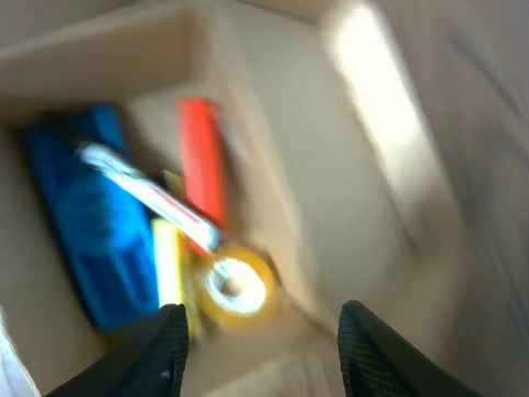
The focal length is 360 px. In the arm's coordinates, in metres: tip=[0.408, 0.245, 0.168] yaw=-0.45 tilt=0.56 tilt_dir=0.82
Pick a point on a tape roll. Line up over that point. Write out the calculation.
Tape roll: pixel (237, 279)
Going straight down, the gripper lands at: (219, 269)
Error right in the picture ≈ 0.013 m
Error up in the picture ≈ -0.007 m
Picture right, in the arm's axes = (cos(yaw), sin(yaw)) = (cos(-0.45), sin(-0.45)) = (0.900, -0.435)
Picture up, in the arm's axes = (-sin(yaw), cos(yaw)) = (0.435, 0.900)
Move = error right × picture right + error up × picture up = 0.013 × (0.900, -0.435) + (-0.007) × (0.435, 0.900) = (0.009, -0.012) m
New position = tip + move = (0.408, 0.245) + (0.009, -0.012) = (0.417, 0.233) m
Length of the move = √(0.009² + (-0.012)²) = 0.015 m
Lined up before the move (within 0.02 m)? 0.015 < 0.02, so yes
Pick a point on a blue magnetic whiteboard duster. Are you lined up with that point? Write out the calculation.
Blue magnetic whiteboard duster: pixel (103, 225)
Going straight down, the gripper lands at: (219, 269)
Error right in the picture ≈ -0.077 m
Error up in the picture ≈ 0.030 m
Picture right, in the arm's axes = (cos(yaw), sin(yaw)) = (cos(-0.45), sin(-0.45)) = (0.900, -0.435)
Picture up, in the arm's axes = (-sin(yaw), cos(yaw)) = (0.435, 0.900)
Move = error right × picture right + error up × picture up = -0.077 × (0.900, -0.435) + 0.030 × (0.435, 0.900) = (-0.056, 0.060) m
New position = tip + move = (0.408, 0.245) + (-0.056, 0.060) = (0.352, 0.305) m
Length of the move = √((-0.056)² + 0.060²) = 0.082 m
Lined up (within 0.02 m)? 0.082 ≥ 0.02, so no
